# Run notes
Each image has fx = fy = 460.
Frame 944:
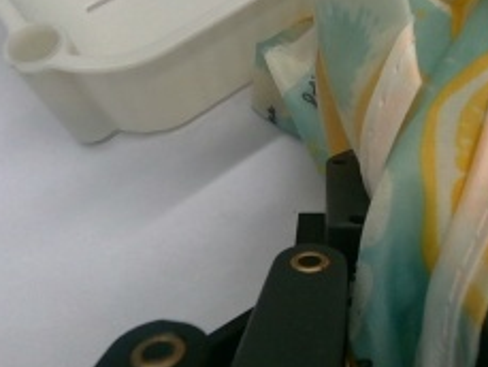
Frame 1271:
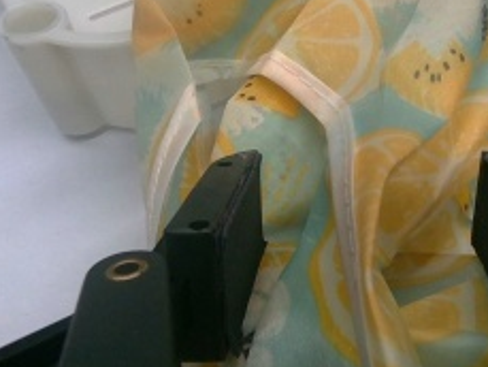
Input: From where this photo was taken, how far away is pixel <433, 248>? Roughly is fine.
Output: 96 mm.
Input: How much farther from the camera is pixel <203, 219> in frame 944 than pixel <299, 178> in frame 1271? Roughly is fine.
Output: 44 mm.
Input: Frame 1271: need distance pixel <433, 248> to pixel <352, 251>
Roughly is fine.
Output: 28 mm.
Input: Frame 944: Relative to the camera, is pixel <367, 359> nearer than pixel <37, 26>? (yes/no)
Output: Yes.
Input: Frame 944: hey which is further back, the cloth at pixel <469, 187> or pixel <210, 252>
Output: Pixel <210, 252>.
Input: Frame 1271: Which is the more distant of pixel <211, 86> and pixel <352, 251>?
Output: Pixel <211, 86>.
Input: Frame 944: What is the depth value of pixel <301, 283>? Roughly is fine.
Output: 68 mm.
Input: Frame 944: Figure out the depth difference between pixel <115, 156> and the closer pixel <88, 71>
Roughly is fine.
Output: 32 mm.
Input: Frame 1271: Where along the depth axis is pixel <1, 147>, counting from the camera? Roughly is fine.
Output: 154 mm.
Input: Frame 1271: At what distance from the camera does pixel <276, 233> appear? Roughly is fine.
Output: 99 mm.
